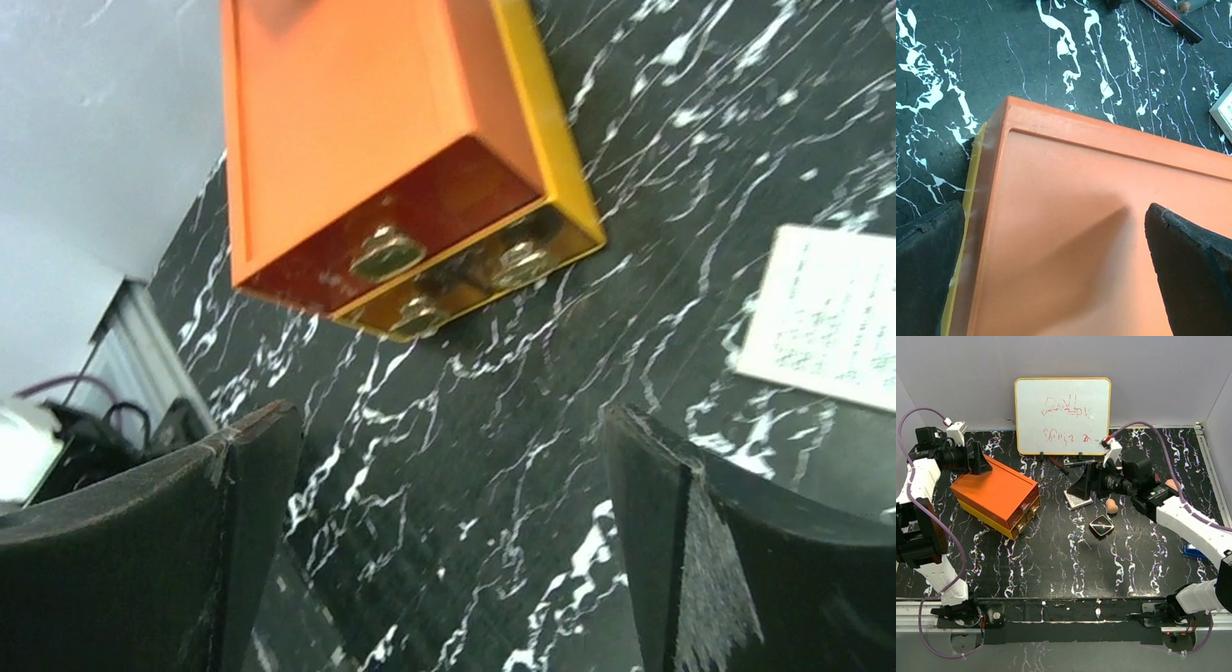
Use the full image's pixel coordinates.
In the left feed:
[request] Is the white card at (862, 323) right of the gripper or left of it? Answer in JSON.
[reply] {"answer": "right"}
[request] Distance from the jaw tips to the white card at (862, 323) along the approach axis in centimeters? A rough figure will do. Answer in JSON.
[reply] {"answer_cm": 10}
